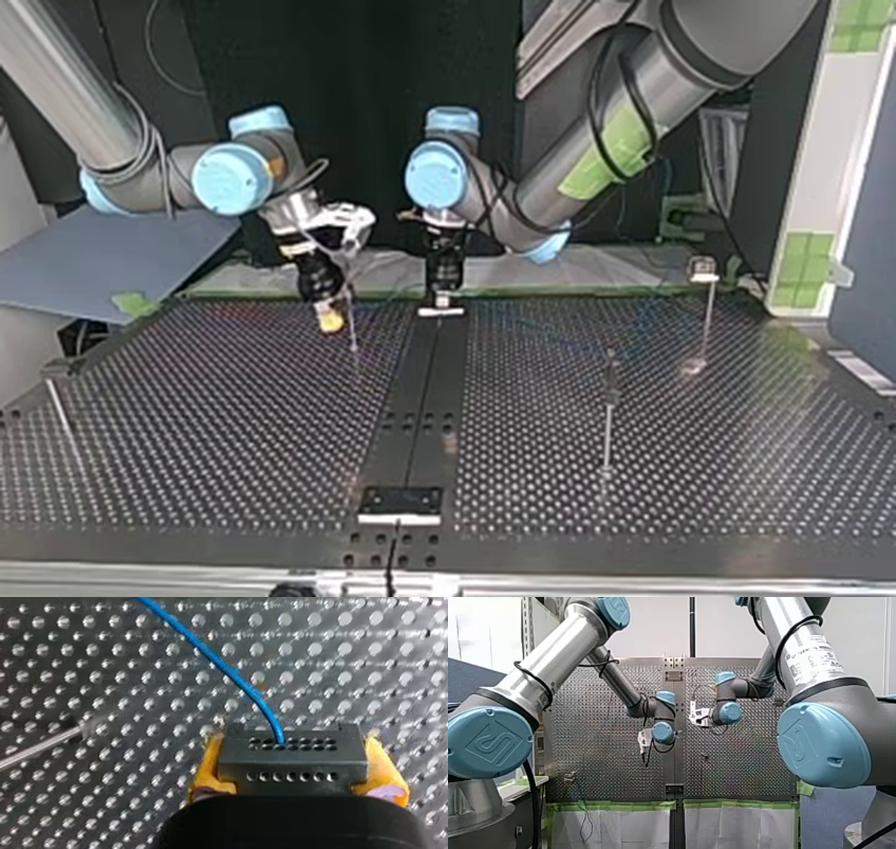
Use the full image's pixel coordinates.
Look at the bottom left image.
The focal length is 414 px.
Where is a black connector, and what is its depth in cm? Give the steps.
Pixel: (295, 753)
Edge pixels: (218, 758), (365, 758)
Span in pixels = 365 - 218 = 147 px
True span ≈ 4.3 cm
Distance = focal length · true span / span in pixels = 414 · 4.3 / 147 = 12.1 cm
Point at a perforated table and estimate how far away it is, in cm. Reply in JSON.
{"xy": [439, 690], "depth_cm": 27.3}
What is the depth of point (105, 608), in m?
0.292
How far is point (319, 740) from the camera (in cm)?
12.9
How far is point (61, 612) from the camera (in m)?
0.297
